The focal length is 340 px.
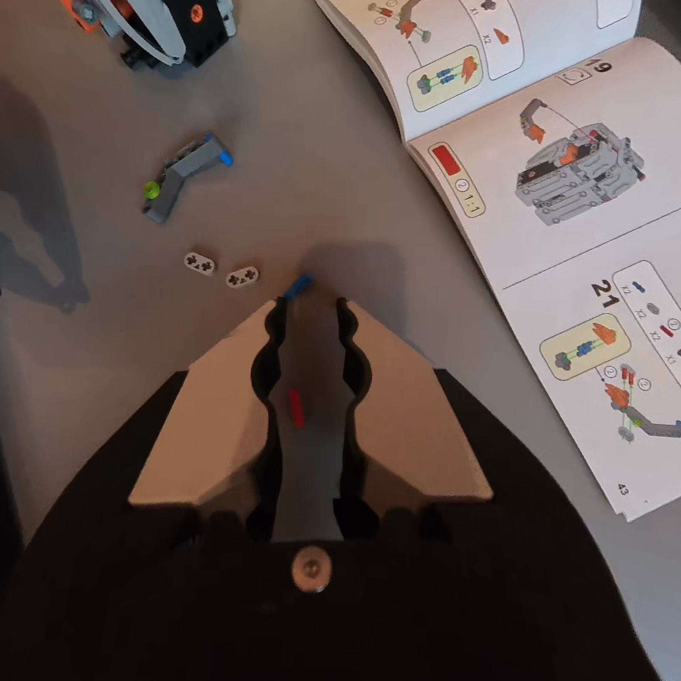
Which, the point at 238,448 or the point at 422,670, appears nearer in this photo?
the point at 422,670

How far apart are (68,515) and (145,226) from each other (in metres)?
0.144

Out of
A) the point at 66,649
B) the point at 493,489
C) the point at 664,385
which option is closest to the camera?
the point at 66,649

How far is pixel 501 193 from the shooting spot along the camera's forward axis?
0.155 metres

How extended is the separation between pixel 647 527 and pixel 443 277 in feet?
0.412

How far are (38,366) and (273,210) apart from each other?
134 mm

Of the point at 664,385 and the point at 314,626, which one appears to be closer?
the point at 314,626

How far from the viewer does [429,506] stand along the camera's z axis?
65 millimetres

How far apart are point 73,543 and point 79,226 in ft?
0.545

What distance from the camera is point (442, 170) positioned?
155 millimetres

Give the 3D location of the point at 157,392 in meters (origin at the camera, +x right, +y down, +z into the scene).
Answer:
(-0.048, 0.013, 0.085)

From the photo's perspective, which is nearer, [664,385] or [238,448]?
[238,448]

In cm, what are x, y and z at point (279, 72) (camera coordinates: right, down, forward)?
(-3.4, -14.2, 17.4)

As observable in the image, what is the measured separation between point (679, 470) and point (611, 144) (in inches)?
5.51

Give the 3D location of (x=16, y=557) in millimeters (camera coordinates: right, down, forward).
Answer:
(-137, 91, 136)

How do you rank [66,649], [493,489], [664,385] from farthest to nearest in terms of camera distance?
[664,385]
[493,489]
[66,649]

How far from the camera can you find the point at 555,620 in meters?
0.049

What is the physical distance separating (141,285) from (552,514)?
17.3 cm

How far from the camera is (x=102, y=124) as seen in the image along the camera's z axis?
0.169m

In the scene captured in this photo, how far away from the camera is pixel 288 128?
169 mm

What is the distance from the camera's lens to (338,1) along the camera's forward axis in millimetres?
165

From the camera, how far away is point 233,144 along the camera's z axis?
0.168 metres

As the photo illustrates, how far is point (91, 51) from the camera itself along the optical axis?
176 millimetres
